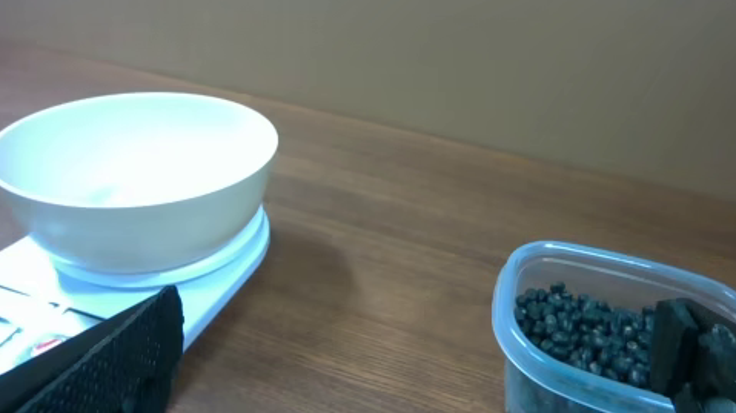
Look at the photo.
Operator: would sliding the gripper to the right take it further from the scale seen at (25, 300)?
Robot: yes
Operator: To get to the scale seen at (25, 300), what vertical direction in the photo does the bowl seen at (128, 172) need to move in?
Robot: down
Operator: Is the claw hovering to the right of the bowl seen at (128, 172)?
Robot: yes
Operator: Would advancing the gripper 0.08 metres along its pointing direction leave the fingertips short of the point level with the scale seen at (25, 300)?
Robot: yes
